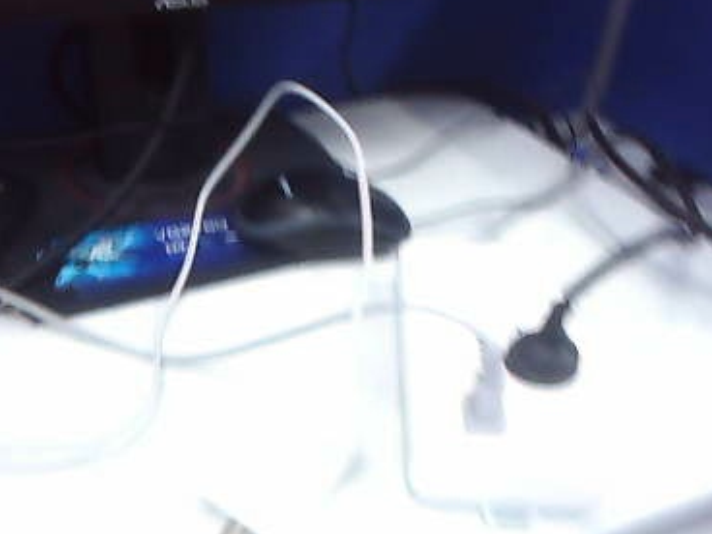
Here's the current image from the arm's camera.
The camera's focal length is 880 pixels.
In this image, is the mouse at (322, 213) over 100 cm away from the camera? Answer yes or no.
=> No.
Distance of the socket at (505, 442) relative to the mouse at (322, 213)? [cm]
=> It comes to 19 cm.
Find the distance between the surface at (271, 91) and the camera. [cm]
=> 70 cm.
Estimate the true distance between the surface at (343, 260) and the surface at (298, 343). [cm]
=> It comes to 8 cm.
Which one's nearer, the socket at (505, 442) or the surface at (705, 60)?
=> I'd say the socket at (505, 442).
